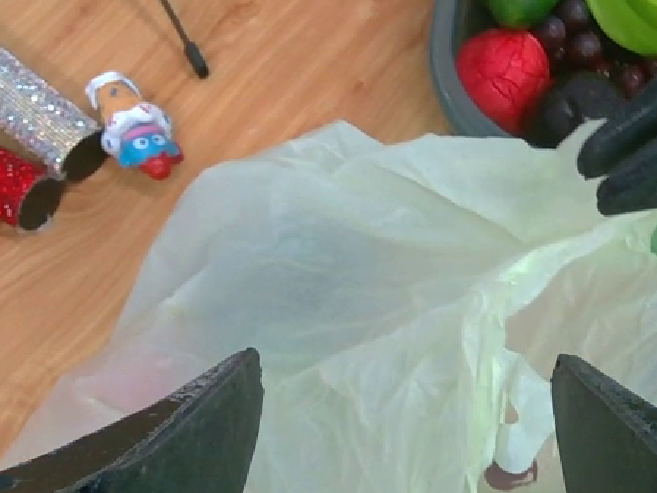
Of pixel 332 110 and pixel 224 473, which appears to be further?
pixel 332 110

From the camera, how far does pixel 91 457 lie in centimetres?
8.8

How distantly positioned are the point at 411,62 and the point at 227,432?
0.39 m

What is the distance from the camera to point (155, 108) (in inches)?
16.07

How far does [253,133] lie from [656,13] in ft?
0.88

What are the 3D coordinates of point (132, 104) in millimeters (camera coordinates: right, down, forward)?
(-116, -85, 405)

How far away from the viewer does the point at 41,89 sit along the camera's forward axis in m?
0.41

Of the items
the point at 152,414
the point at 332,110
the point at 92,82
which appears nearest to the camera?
the point at 152,414

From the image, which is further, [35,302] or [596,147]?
[35,302]

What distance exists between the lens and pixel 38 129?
1.300ft

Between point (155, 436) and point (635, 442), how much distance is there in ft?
0.23

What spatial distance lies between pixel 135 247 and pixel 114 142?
0.210 ft

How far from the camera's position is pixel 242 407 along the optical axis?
13.2cm

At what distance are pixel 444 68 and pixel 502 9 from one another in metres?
0.06

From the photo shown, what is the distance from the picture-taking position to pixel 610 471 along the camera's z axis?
0.10 meters

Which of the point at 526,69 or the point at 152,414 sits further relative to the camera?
the point at 526,69

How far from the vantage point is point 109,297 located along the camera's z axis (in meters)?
0.40

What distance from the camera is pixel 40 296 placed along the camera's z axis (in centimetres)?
39.8

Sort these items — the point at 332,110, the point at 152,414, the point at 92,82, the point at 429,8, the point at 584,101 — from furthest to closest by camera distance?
the point at 429,8, the point at 332,110, the point at 92,82, the point at 584,101, the point at 152,414

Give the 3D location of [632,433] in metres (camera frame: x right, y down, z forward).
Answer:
(0.046, 0.029, 0.090)

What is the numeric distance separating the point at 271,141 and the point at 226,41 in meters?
0.08

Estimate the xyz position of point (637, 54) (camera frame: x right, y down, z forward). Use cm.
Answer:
(20.1, -12.6, 39.8)

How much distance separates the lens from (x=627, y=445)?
91 mm
